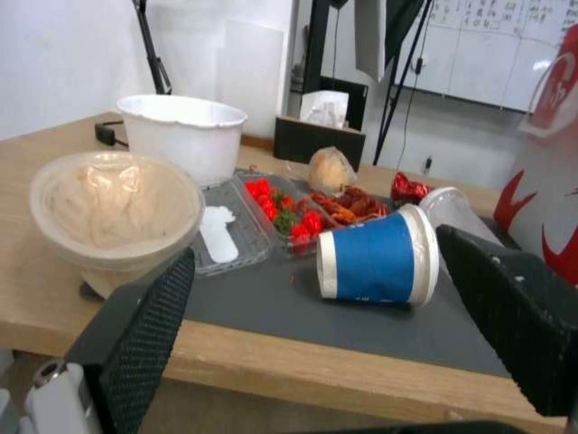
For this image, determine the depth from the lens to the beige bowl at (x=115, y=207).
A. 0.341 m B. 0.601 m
A
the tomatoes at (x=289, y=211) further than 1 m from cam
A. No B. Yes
A
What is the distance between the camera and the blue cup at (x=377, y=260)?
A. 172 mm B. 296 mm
B
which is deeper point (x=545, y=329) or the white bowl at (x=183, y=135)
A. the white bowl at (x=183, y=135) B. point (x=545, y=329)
A
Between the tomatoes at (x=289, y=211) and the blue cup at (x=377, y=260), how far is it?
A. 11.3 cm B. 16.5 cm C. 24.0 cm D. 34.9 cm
B
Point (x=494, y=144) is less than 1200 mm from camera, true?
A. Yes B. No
B
